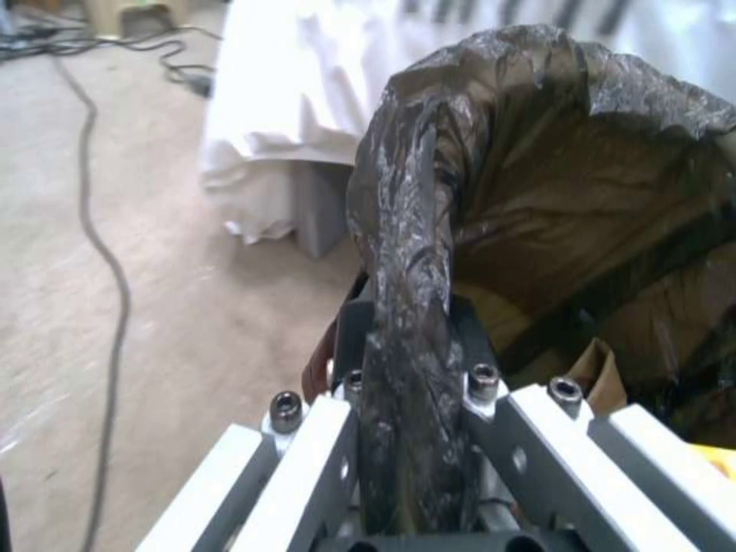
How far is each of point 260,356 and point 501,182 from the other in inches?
24.01

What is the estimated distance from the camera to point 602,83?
5.36 inches

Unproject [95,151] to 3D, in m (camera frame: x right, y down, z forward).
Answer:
(-0.856, -0.300, 1.159)

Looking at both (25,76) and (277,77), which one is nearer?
(277,77)

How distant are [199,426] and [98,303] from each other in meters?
0.36

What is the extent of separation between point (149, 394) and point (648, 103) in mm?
739

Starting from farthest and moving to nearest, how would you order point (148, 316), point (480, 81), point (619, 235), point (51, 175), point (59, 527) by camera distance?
point (51, 175), point (148, 316), point (59, 527), point (619, 235), point (480, 81)

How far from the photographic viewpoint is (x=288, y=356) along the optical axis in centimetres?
69.2

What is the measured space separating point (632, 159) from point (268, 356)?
63.2cm

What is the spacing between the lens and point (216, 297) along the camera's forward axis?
79.3cm

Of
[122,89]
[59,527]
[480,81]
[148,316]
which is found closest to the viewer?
[480,81]

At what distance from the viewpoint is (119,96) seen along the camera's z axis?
142.0 cm

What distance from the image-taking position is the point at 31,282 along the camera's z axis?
2.646 feet

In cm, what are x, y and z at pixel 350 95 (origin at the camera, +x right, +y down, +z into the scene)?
(-2.5, -20.0, 54.3)

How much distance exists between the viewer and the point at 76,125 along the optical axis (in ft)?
4.14

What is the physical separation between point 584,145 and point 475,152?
59mm

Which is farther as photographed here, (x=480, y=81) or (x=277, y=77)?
(x=277, y=77)

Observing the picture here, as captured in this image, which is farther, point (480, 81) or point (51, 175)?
point (51, 175)

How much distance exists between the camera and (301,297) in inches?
31.22

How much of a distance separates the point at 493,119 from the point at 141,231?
1.00 m

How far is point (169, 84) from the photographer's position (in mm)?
1523

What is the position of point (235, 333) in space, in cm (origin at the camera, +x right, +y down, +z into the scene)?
(-25.9, 8.0, 73.3)

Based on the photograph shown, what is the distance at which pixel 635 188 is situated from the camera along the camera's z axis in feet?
0.52
